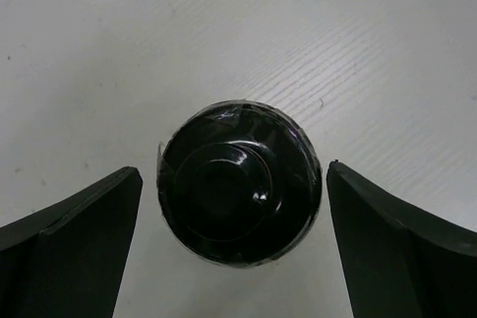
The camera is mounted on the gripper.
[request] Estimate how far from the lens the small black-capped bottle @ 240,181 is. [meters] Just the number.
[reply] 0.115
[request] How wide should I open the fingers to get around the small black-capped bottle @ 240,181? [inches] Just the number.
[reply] 2.1
